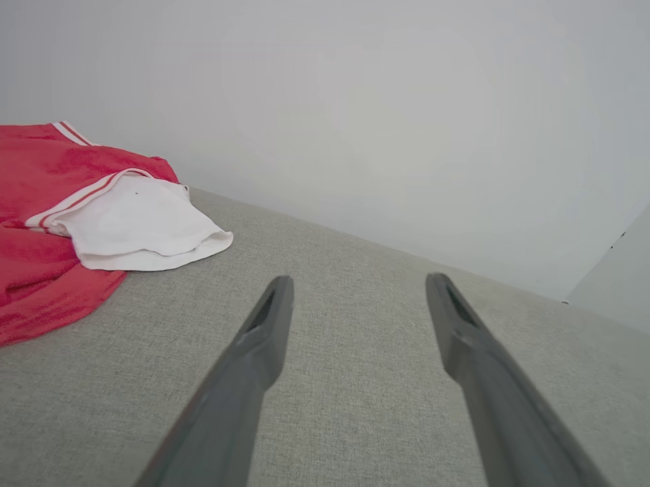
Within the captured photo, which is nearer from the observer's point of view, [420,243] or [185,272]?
[185,272]

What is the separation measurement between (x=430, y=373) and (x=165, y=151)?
522mm

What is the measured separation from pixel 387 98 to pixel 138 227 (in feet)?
1.350

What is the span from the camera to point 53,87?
0.521m

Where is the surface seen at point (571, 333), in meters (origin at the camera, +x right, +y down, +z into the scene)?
(0.339, 0.126, 0.431)

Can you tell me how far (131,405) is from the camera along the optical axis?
210 millimetres

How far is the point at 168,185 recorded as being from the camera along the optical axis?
363 mm

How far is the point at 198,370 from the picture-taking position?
237mm

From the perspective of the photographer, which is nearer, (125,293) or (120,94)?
(125,293)

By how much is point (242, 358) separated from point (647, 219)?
3.205ft

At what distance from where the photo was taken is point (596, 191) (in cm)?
63.0

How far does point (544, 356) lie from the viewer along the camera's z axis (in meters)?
0.362

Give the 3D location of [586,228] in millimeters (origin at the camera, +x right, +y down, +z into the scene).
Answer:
(570, -33, 674)

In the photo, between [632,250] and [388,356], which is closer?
[388,356]

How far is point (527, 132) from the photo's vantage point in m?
0.567

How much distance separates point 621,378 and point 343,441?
393mm

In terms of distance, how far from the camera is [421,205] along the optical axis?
63.5 cm

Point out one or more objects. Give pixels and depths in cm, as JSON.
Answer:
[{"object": "garment", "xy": [5, 223], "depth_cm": 26.6}]
